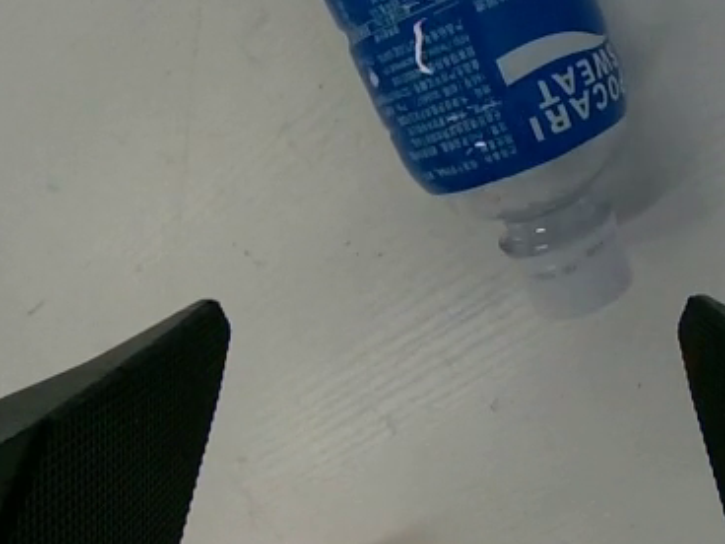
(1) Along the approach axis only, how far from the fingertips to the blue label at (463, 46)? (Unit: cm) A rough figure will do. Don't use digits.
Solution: five centimetres
